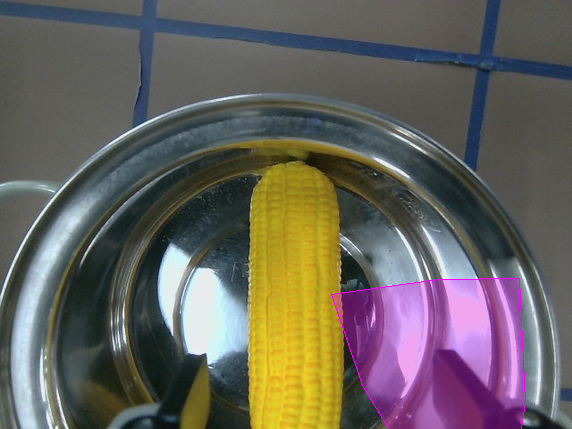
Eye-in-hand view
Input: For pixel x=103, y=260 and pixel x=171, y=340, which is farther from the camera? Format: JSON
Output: {"estimate": "pixel x=171, y=340"}
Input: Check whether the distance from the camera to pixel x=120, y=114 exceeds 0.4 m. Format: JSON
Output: {"estimate": false}
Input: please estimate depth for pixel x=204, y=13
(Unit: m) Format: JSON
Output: {"estimate_m": 0.290}
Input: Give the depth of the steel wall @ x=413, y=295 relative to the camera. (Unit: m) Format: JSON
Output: {"estimate_m": 0.262}
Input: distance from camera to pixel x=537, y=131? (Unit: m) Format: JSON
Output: {"estimate_m": 0.301}
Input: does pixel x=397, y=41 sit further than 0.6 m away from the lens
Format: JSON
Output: {"estimate": false}
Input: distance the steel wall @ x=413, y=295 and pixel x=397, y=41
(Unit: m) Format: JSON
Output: {"estimate_m": 0.178}
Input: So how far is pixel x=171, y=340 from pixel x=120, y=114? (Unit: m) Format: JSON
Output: {"estimate_m": 0.160}
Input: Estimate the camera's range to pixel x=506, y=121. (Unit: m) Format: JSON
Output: {"estimate_m": 0.300}
